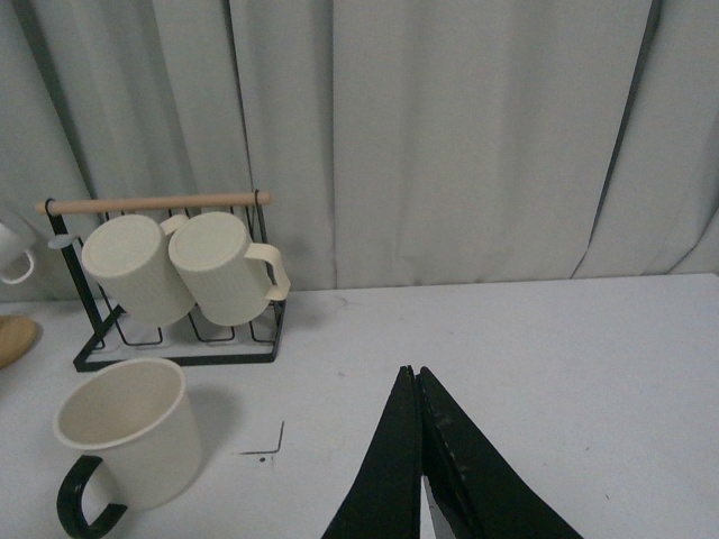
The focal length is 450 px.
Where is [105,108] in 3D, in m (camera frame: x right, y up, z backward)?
(-0.266, 0.174, -0.463)

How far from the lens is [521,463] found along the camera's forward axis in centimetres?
38.3

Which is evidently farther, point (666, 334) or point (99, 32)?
point (666, 334)

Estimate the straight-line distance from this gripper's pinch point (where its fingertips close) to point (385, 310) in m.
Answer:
0.49

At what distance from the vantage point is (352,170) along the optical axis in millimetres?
514

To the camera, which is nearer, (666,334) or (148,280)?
(148,280)

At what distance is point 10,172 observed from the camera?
0.51 m

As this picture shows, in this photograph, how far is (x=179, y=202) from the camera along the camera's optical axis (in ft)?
1.55

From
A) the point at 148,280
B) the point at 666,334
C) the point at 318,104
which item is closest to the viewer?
the point at 148,280

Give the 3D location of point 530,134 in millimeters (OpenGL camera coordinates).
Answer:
(192, 159, -502)

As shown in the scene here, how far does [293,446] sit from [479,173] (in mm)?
363

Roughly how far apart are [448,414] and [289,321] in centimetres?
50.5

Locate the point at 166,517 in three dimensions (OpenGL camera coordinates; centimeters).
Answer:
(-15.2, -19.1, -34.9)

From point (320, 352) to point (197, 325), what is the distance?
0.15 metres

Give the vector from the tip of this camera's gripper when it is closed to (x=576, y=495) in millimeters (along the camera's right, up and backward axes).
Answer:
(166, -155, -255)

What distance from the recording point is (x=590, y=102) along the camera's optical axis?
1.571ft

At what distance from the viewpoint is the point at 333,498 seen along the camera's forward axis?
35.9cm

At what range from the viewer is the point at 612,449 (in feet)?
1.28

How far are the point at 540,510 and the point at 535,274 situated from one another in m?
0.61

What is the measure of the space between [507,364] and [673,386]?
16.5 cm

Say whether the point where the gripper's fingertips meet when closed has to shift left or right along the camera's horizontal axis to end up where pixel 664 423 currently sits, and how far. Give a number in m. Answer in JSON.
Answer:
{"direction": "right", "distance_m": 0.277}

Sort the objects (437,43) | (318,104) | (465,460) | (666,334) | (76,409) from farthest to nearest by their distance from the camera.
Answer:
(666,334)
(318,104)
(437,43)
(76,409)
(465,460)

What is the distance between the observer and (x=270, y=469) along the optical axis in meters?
0.38

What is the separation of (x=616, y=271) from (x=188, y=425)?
0.58m

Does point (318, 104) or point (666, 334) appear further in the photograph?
point (666, 334)

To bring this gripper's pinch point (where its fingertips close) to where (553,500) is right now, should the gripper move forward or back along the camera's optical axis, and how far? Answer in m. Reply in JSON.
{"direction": "forward", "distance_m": 0.252}

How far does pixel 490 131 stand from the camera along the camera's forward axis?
0.50 meters
